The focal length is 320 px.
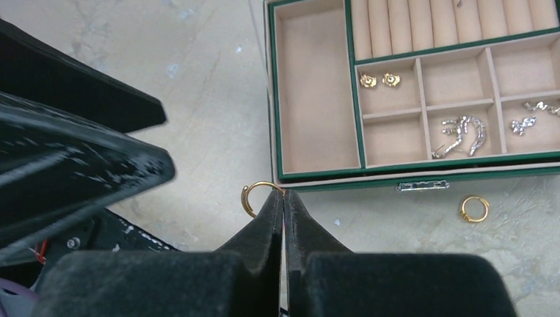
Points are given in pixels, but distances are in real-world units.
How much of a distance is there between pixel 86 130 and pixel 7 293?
0.43 meters

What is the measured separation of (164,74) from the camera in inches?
14.76

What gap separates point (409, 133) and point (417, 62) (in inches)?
2.12

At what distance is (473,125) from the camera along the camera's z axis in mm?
234

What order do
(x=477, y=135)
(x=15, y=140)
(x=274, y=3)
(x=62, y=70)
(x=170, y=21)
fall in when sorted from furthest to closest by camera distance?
(x=170, y=21) → (x=274, y=3) → (x=477, y=135) → (x=62, y=70) → (x=15, y=140)

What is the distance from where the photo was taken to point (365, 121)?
25.1 cm

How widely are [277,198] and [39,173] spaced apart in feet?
0.27

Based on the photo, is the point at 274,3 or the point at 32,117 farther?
the point at 274,3

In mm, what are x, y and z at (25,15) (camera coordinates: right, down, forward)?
(-361, -202, 458)

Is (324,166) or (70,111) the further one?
(324,166)

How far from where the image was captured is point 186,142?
1.163 ft

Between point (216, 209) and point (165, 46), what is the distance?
203 mm

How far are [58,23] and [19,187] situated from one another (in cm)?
44.5

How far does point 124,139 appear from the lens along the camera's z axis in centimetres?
11.1

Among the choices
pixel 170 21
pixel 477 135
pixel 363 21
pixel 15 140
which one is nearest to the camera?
pixel 15 140

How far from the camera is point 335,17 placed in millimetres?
278

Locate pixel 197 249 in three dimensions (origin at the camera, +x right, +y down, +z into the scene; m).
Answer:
(-0.087, 0.095, 0.335)

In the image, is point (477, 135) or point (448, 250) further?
point (448, 250)

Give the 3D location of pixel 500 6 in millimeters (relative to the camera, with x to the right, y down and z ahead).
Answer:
(161, -111, 229)

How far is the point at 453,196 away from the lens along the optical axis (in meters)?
0.27

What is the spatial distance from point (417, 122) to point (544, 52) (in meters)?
0.10

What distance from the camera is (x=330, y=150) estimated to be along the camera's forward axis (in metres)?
0.27

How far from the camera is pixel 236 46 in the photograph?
1.155ft
